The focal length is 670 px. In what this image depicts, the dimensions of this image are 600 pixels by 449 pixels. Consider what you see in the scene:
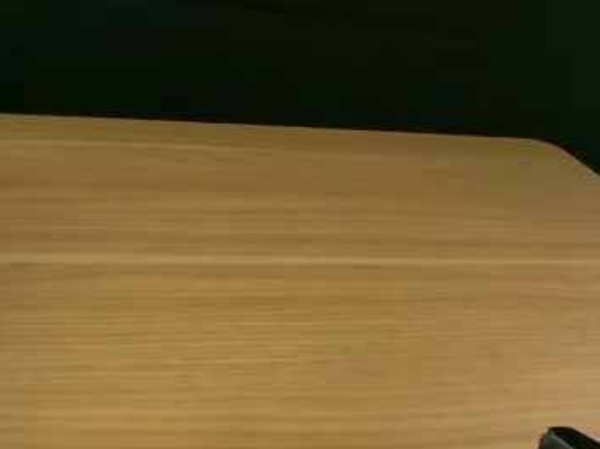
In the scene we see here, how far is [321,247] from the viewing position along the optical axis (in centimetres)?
46.4

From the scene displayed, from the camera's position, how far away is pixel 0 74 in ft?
2.119

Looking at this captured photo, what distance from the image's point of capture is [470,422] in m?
0.344

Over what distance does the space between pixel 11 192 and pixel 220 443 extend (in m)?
0.260

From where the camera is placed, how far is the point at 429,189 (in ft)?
1.892

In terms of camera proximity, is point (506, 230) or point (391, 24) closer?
point (506, 230)

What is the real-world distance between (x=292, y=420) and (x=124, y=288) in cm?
13.1

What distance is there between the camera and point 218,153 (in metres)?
0.571

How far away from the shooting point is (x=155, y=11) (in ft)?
2.129

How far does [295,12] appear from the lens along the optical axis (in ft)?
2.228

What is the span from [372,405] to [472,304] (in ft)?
0.414

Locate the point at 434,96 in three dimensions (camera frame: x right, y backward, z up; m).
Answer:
(0.144, -0.754, 0.140)

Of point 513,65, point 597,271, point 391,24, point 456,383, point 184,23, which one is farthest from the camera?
point 513,65

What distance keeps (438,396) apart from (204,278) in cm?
15.0

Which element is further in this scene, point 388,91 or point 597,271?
point 388,91

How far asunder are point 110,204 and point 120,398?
0.189 metres

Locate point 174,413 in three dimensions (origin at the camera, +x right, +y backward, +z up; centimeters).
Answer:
(-5.9, -30.9, -8.9)

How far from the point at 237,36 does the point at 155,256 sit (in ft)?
1.104

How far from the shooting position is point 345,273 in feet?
1.447

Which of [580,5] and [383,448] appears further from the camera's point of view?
[580,5]

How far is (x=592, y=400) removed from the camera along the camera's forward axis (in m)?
0.377

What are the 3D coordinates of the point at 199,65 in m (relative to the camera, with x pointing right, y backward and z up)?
(-0.105, -0.684, 0.165)

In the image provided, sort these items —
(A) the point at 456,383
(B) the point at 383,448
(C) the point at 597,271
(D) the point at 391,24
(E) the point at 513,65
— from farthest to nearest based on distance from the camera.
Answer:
(E) the point at 513,65, (D) the point at 391,24, (C) the point at 597,271, (A) the point at 456,383, (B) the point at 383,448
